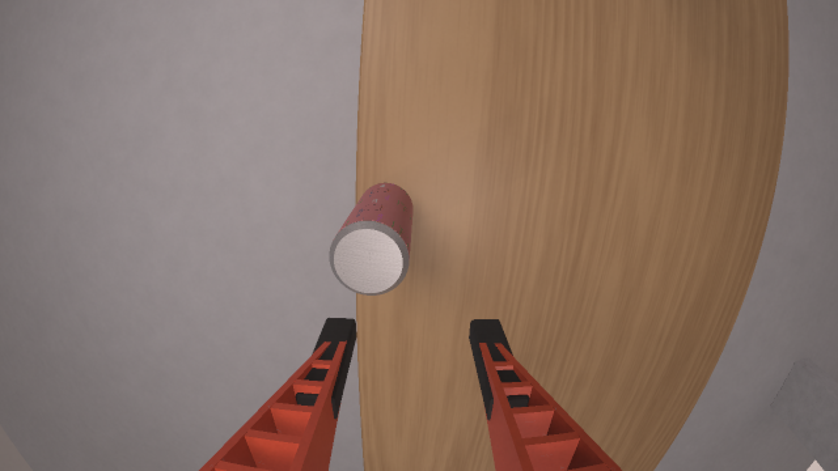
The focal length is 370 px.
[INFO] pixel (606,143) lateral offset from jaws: Right by 19.6 cm.
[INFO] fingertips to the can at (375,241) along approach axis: 12.8 cm.
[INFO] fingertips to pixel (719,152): 44.7 cm.
